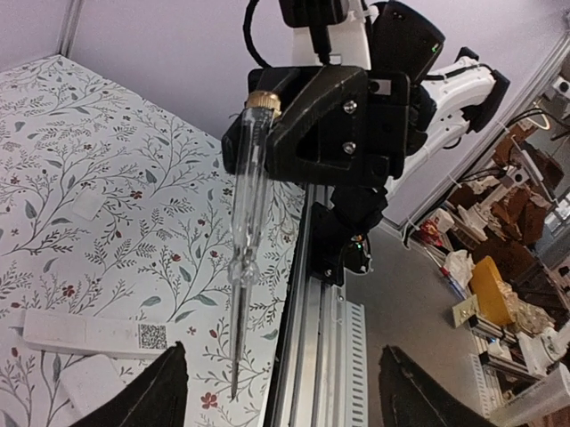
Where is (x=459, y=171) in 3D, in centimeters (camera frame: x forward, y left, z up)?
(64.2, -42.3, 9.3)

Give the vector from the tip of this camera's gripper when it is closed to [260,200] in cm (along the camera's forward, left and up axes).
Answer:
(1.7, 0.8, 5.5)

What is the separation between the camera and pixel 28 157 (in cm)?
32.7

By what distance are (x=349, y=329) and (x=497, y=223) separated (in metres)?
3.72

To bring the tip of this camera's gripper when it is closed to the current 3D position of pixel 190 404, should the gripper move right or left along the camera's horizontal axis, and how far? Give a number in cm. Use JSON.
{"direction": "left", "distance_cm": 9.1}

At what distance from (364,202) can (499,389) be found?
576mm

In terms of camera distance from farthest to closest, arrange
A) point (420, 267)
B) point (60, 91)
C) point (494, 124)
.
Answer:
point (420, 267)
point (494, 124)
point (60, 91)

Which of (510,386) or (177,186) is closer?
(177,186)

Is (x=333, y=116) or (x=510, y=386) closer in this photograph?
(x=333, y=116)

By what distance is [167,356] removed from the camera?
8.3 cm

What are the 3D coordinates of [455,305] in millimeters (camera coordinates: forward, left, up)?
(650, -432, -239)

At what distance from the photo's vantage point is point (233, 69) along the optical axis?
588 mm

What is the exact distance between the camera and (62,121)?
411 mm

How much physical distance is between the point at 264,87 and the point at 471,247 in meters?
1.36

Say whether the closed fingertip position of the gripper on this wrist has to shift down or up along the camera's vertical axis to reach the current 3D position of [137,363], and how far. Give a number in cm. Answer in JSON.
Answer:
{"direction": "down", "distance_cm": 9.8}

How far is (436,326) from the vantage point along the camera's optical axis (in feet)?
1.80

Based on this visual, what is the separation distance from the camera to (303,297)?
0.43 m

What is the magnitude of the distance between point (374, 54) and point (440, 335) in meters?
0.56

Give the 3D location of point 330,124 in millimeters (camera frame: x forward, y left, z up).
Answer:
(149, -25, 44)

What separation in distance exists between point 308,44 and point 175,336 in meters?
0.30

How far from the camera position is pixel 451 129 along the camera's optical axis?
0.41m

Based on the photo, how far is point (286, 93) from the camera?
0.13 m

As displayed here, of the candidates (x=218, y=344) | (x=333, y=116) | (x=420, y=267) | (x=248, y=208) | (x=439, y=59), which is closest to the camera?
(x=248, y=208)

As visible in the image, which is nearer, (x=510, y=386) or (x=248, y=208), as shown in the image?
(x=248, y=208)

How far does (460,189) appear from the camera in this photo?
44.99 inches

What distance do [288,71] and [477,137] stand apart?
644 mm

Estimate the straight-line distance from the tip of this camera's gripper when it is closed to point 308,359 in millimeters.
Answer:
298
